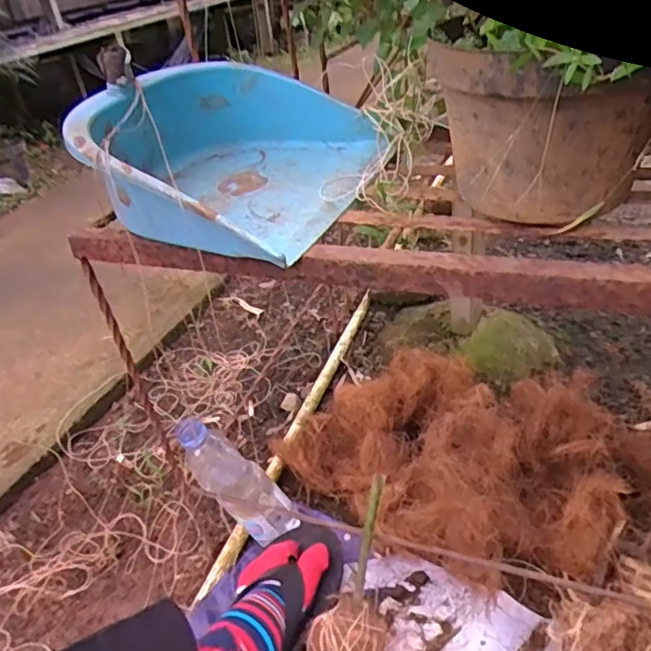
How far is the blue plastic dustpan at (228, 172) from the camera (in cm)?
52.5
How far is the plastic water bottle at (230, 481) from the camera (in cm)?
73.8
